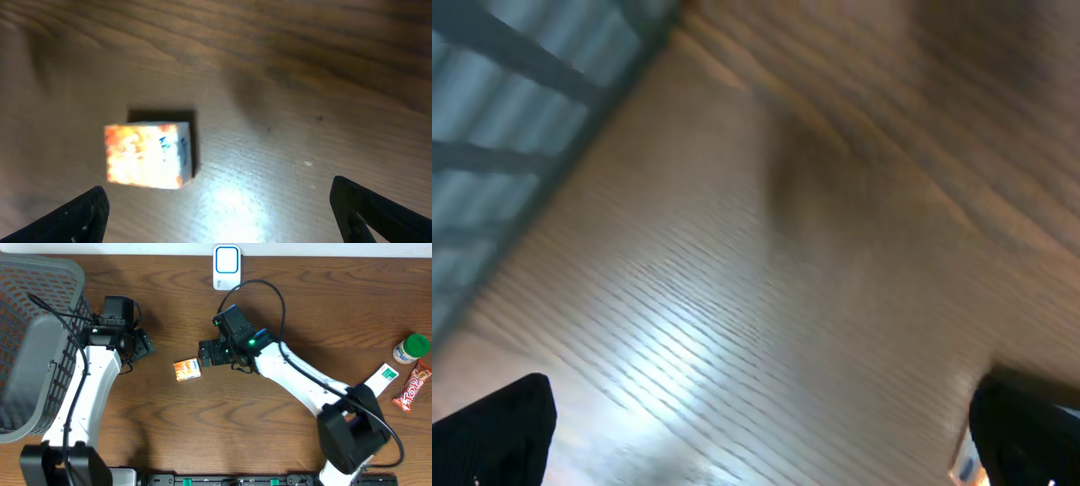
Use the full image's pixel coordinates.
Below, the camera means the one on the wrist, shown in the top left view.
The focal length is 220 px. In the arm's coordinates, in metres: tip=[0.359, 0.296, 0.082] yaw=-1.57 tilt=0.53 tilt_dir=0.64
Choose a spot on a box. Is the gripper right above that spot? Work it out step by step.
Box: pixel (149, 154)
Spot straight below the gripper: (250, 162)
Gap right in the picture: about -0.075 m
Gap up in the picture: about 0.007 m
Picture right, in the arm's axes = (cos(yaw), sin(yaw)) = (cos(-1.57), sin(-1.57)) = (0.001, -1.000)
Picture up, in the arm's axes = (-sin(yaw), cos(yaw)) = (1.000, 0.001)
Move = gap right * picture right + gap up * picture up = -0.075 * (0.001, -1.000) + 0.007 * (1.000, 0.001) = (0.007, 0.075) m
Target = tip + move = (0.359, 0.296) + (0.007, 0.075) = (0.366, 0.371) m
Length of the move = sqrt(0.007^2 + 0.075^2) = 0.075 m
Lined up (within 0.02 m)? 0.075 >= 0.02, so no
